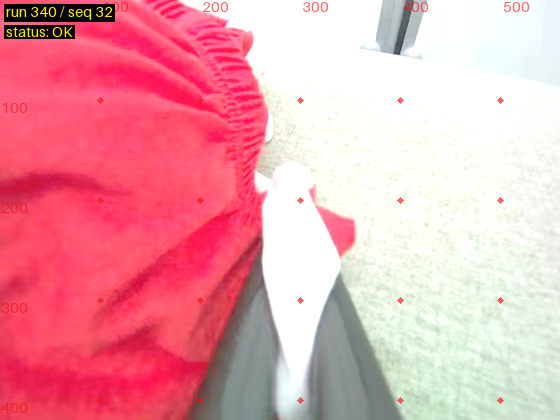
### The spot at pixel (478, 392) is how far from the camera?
77 mm

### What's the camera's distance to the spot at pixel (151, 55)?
74 mm

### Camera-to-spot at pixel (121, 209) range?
65 mm

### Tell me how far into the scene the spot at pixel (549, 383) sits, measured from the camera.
76 mm

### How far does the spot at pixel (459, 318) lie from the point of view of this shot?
88 mm

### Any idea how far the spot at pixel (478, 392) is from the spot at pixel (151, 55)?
129 mm

